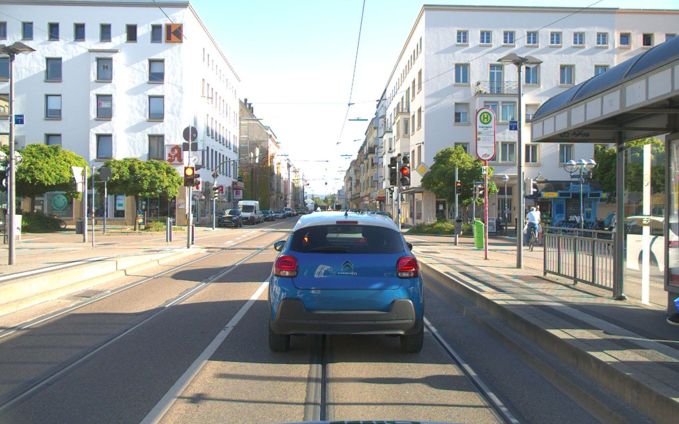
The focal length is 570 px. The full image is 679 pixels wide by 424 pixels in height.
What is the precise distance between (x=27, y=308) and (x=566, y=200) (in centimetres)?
3622

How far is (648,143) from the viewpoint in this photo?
7.78 meters

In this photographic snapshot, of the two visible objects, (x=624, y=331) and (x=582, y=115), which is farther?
(x=582, y=115)

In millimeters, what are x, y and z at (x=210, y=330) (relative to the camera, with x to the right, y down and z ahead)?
(-1708, 1480, 7281)

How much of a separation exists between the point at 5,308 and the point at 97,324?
159 cm

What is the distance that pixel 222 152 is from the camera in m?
64.0

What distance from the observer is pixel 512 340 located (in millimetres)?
6363

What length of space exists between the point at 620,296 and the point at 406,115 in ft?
162

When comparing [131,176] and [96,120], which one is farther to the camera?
[96,120]

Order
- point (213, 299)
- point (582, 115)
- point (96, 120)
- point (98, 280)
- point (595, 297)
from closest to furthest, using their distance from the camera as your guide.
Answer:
point (582, 115)
point (595, 297)
point (213, 299)
point (98, 280)
point (96, 120)

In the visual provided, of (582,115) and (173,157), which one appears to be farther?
(173,157)

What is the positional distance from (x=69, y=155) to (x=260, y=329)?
1437 inches

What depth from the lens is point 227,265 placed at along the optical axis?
1576 cm

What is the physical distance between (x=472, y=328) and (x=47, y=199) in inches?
1888

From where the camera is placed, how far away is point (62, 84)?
1869 inches

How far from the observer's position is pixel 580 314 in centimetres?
663

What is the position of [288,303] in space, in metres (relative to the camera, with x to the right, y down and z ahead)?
(-0.57, 0.91, 5.73)

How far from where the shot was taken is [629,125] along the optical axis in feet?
27.5

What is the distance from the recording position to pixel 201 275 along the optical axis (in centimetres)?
1347

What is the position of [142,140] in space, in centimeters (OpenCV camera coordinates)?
(-1695, -540, 4770)

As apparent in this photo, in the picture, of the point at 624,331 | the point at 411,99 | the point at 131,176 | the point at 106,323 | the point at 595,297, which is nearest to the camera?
the point at 624,331

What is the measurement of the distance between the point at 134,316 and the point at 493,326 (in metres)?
5.04

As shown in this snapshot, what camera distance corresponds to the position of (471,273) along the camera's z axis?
435 inches
